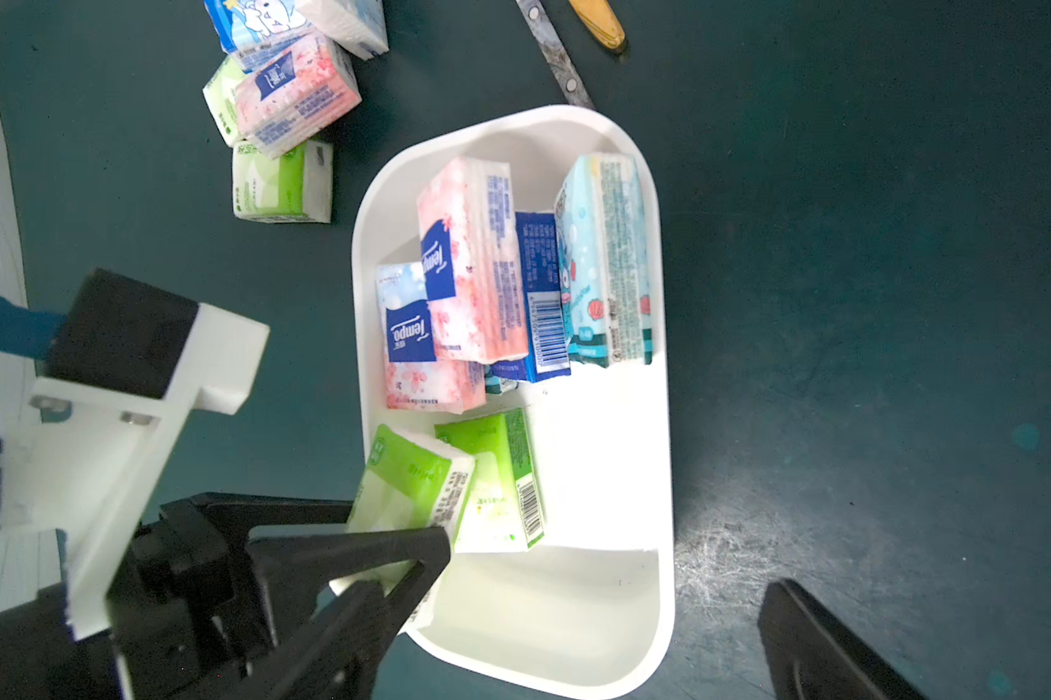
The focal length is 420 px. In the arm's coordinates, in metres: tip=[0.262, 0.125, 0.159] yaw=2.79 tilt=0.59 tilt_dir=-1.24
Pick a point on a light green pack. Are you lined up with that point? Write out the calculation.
Light green pack: pixel (280, 190)
Spot straight below the gripper: (657, 497)
Gap right in the picture ≈ -0.271 m
Gap up in the picture ≈ 0.165 m
Picture right, in the arm's axes = (cos(yaw), sin(yaw)) = (cos(2.79), sin(2.79)) = (-0.939, 0.344)
Picture up, in the arm's axes = (-sin(yaw), cos(yaw)) = (-0.344, -0.939)
Move = gap right * picture right + gap up * picture up = -0.271 * (-0.939, 0.344) + 0.165 * (-0.344, -0.939) = (0.198, -0.248) m
Target = tip + move = (0.262, 0.125) + (0.198, -0.248) = (0.460, -0.123) m
Length of the move = sqrt(0.198^2 + (-0.248)^2) = 0.317 m
Lined up (within 0.02 m)? 0.317 >= 0.02, so no
